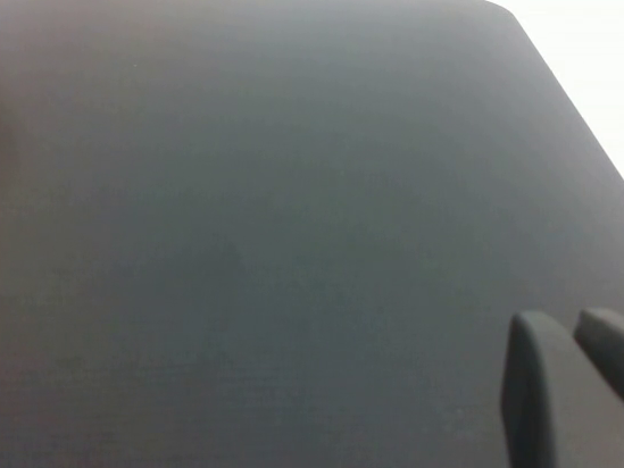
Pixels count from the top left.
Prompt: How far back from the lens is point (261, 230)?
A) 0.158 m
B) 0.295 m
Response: B)

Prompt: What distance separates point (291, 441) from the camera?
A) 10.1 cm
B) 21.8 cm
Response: B)

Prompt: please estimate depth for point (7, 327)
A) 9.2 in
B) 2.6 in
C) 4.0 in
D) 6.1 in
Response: A)

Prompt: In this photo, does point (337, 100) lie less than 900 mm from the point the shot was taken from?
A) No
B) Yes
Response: B)

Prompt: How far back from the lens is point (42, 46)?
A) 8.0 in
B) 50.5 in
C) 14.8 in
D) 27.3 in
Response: C)

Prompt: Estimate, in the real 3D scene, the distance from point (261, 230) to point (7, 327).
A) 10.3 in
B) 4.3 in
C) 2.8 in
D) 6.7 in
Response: B)

